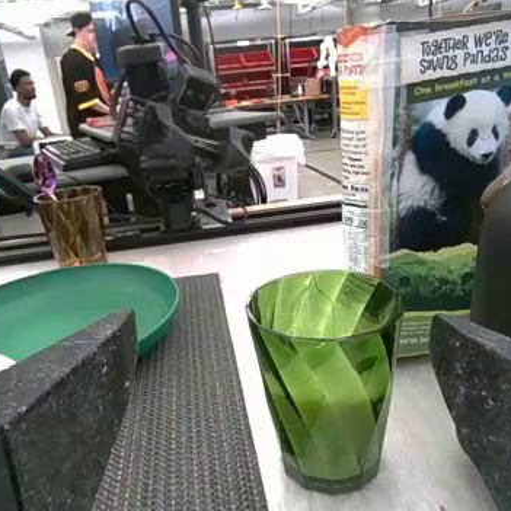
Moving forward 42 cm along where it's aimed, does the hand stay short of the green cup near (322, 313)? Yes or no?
no

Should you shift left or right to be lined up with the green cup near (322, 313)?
right

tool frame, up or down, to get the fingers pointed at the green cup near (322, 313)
down

